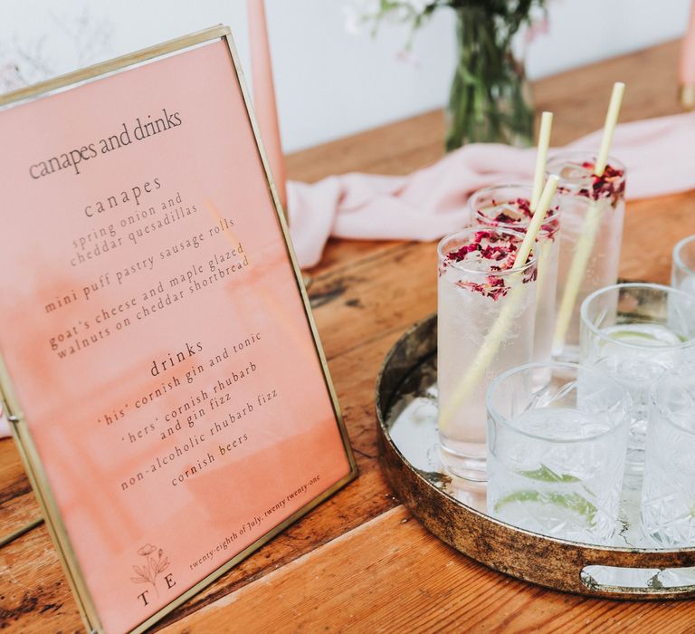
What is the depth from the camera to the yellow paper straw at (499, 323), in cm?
66.1
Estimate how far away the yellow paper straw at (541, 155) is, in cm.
70.9
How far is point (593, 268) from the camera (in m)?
0.817
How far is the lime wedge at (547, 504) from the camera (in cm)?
57.5
